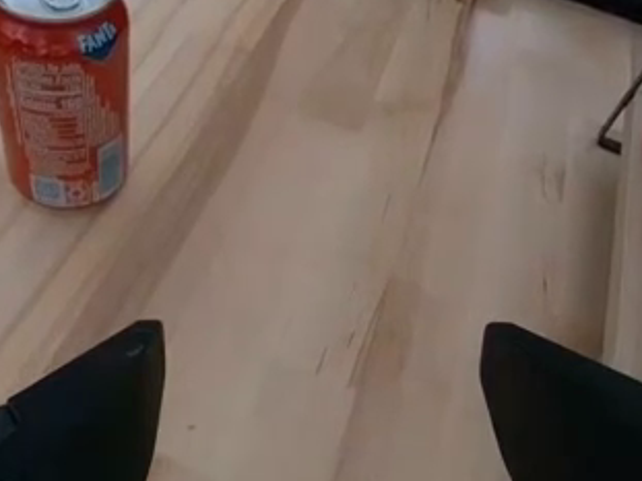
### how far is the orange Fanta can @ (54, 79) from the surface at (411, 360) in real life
Approx. 9 in

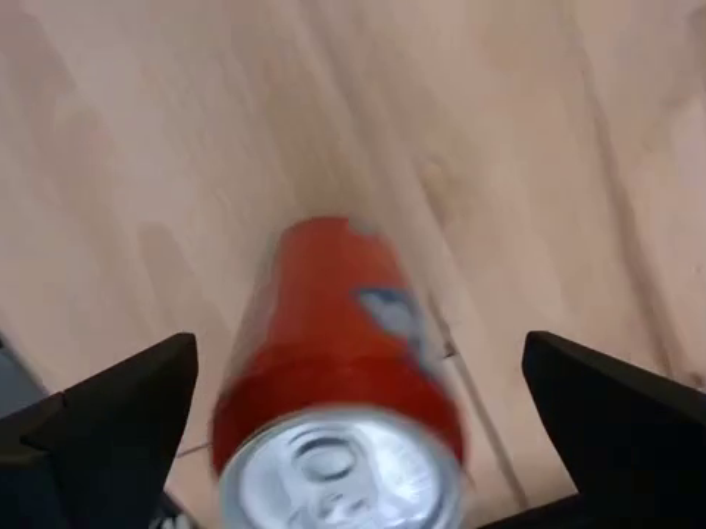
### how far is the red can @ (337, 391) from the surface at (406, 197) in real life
Approx. 7 in

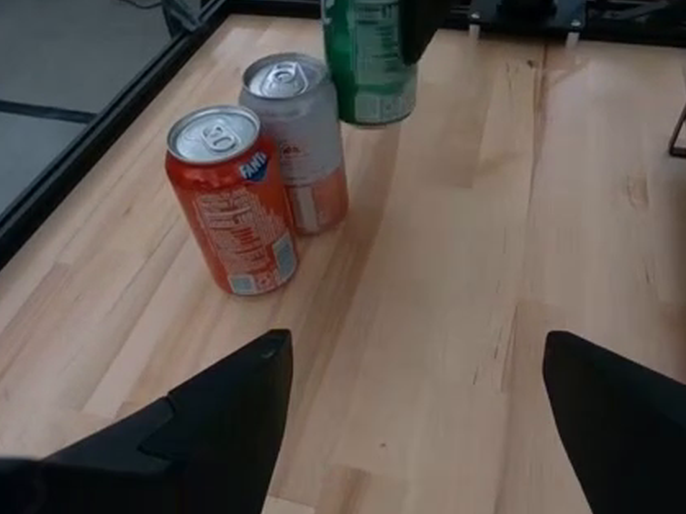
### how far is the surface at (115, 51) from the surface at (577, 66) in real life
Approx. 95 in

